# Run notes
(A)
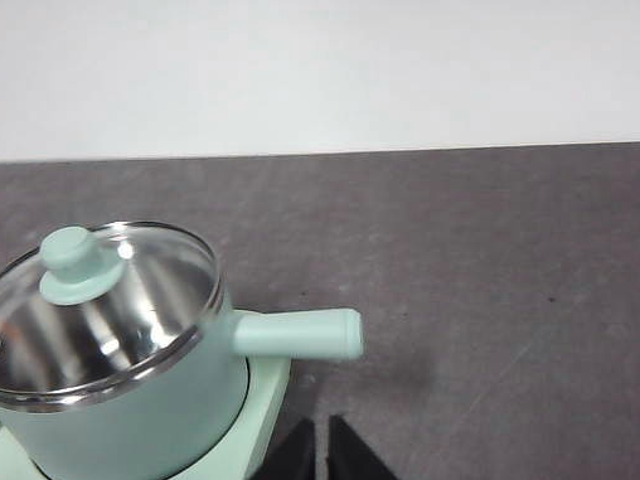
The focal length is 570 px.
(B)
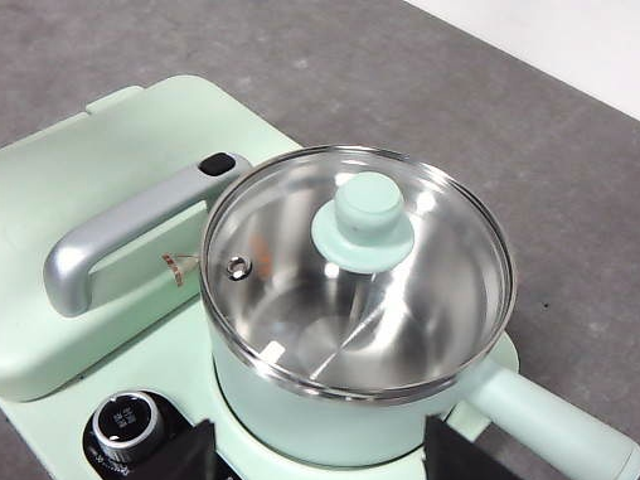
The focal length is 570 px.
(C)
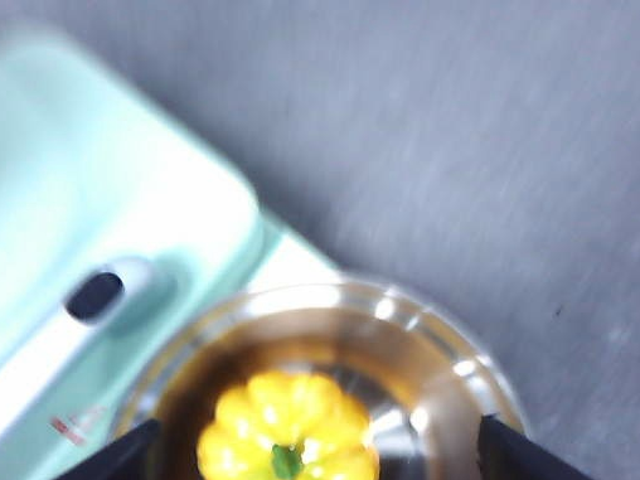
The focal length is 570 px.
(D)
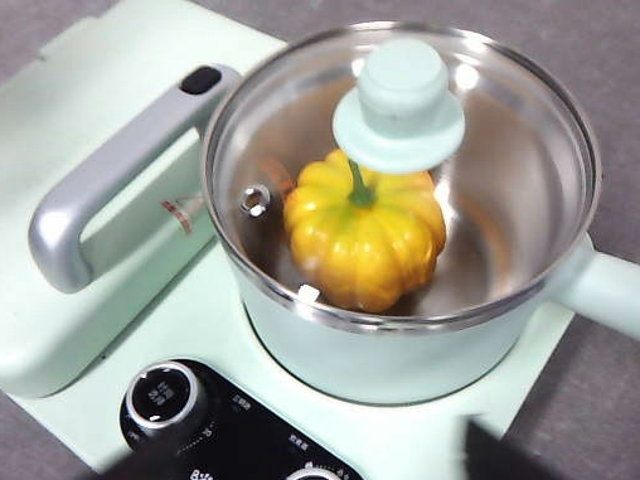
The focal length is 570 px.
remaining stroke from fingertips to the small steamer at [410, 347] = 8.5 centimeters
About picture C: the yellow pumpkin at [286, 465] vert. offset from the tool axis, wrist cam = down 7.4 centimeters
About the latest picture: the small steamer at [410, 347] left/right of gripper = right
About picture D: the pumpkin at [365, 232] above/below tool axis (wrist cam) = up 0.6 centimeters
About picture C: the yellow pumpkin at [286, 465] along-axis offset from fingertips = 8.6 centimeters
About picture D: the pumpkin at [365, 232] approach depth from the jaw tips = 15.4 centimeters
